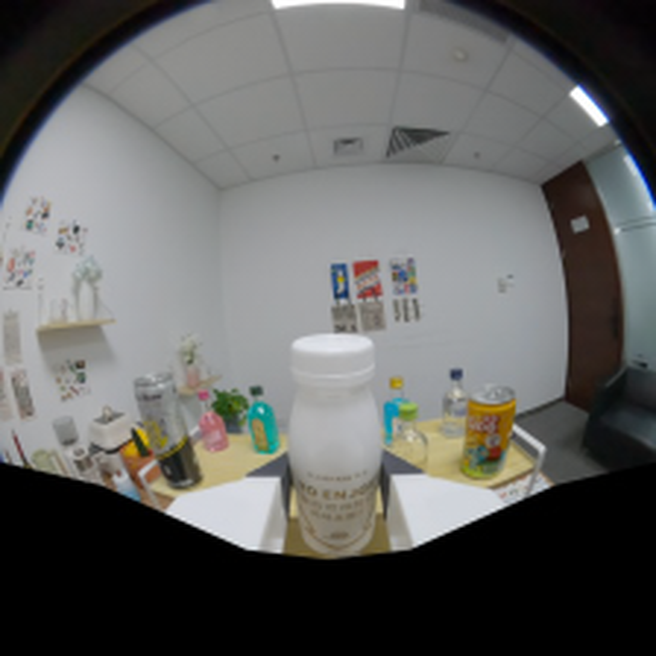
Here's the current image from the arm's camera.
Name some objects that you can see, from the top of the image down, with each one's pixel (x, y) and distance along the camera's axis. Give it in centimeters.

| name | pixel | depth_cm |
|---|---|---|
| white flower vase | [191, 373] | 136.8 |
| black and silver can | [153, 393] | 21.8 |
| green potted plant | [232, 405] | 139.9 |
| clear bottle with blue cap | [455, 405] | 30.3 |
| teal glass bottle | [262, 420] | 33.1 |
| yellow beverage can | [490, 420] | 19.5 |
| pink glass bottle | [215, 437] | 33.8 |
| clear bottle with green cap | [408, 440] | 21.8 |

